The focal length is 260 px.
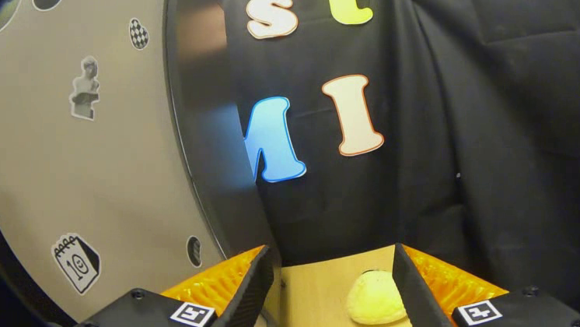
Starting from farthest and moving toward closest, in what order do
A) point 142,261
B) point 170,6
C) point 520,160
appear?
point 520,160
point 170,6
point 142,261

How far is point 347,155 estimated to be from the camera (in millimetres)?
854

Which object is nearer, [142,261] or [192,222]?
[142,261]

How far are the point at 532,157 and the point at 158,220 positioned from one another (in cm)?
82.4

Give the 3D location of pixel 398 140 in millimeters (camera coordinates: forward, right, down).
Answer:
(856, 401, -94)

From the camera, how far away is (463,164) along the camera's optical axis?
0.688 meters

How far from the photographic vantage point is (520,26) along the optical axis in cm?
34.6

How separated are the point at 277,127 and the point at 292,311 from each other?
25.39 inches

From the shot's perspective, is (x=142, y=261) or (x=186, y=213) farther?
(x=186, y=213)

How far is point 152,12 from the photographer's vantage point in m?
0.245

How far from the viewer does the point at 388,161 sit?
2.826 ft

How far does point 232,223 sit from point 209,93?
0.861 feet

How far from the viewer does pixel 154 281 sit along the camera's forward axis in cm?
19.1

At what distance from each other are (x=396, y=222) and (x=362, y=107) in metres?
0.528

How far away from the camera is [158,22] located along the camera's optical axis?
0.263 m

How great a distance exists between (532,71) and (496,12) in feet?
0.788

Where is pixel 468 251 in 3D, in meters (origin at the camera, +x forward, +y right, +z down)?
(0.703, 0.647, 0.394)

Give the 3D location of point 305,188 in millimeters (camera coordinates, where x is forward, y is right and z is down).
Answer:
(860, 54, 100)

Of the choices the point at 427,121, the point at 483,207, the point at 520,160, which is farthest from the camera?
the point at 427,121

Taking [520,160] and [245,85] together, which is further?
[245,85]

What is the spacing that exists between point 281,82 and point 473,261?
1.036 metres

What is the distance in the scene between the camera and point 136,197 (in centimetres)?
21.4

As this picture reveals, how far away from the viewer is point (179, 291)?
9.5 centimetres
